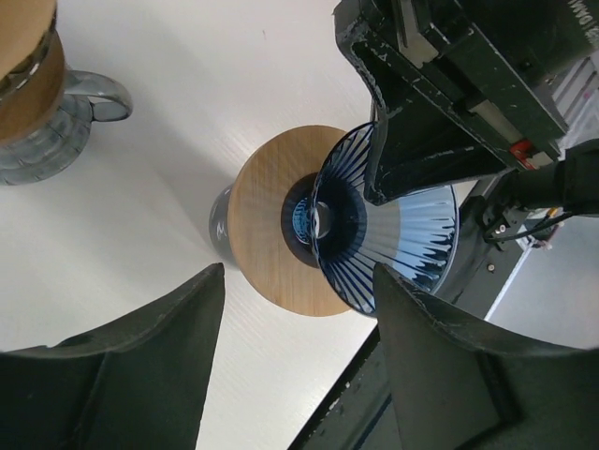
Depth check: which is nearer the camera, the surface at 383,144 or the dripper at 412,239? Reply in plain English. Comparing how far the surface at 383,144 and the dripper at 412,239 are from the camera, the nearer is the surface at 383,144.
